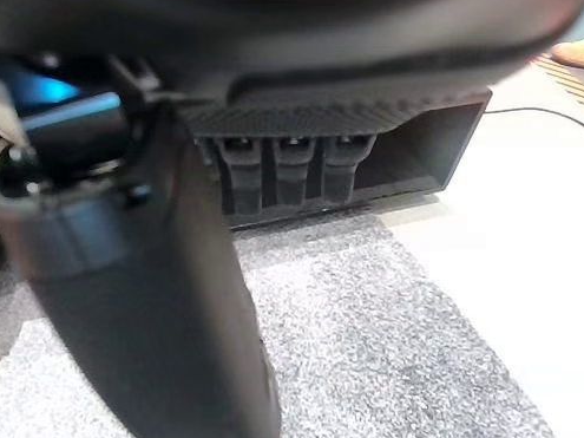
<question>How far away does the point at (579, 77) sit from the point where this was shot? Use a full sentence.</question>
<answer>Along the camera's viewing axis, the point at (579, 77) is 45.2 in out.</answer>
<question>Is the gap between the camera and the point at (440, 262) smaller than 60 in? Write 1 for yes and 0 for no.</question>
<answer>1</answer>
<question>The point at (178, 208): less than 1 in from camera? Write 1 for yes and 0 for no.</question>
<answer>0</answer>
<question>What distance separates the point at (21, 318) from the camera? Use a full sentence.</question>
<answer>The range from the camera to the point at (21, 318) is 18.2 in.</answer>
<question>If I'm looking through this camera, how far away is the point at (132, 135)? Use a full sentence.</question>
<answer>The distance between the lens and the point at (132, 135) is 2.2 in.</answer>
